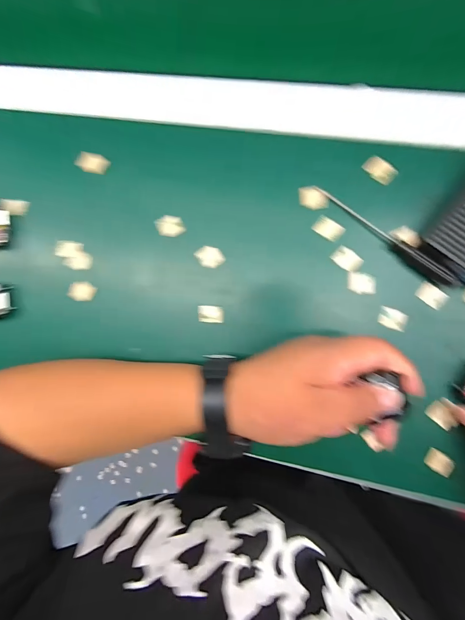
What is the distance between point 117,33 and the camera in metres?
0.64

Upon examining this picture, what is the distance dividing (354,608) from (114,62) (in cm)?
94.5

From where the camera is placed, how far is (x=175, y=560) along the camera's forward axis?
0.635 feet

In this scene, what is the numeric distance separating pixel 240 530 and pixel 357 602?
0.362 ft

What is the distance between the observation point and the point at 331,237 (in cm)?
27.8

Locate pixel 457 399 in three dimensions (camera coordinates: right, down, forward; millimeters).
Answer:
(188, 77, 269)

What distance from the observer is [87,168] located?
293 millimetres

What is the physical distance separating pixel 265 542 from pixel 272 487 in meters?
0.24

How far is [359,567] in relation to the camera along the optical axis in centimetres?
37.4

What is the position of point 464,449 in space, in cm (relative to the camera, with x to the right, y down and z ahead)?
(19.0, 11.7, 26.4)

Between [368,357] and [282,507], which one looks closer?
[368,357]

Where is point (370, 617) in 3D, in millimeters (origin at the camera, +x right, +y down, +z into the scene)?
(100, 227, 226)

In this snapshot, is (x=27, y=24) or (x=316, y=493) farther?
(x=27, y=24)

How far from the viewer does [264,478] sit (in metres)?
0.44

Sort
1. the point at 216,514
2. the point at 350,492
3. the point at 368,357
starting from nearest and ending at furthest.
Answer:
the point at 368,357 < the point at 216,514 < the point at 350,492

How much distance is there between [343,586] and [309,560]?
0.03 metres

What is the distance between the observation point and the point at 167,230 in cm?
28.8

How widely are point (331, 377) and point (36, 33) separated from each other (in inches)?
31.00

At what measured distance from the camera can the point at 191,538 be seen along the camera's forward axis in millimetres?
214

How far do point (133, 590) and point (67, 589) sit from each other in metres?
0.04

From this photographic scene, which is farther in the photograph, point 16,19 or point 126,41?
point 126,41

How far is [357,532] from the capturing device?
38.7 cm

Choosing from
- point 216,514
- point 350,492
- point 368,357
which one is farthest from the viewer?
point 350,492
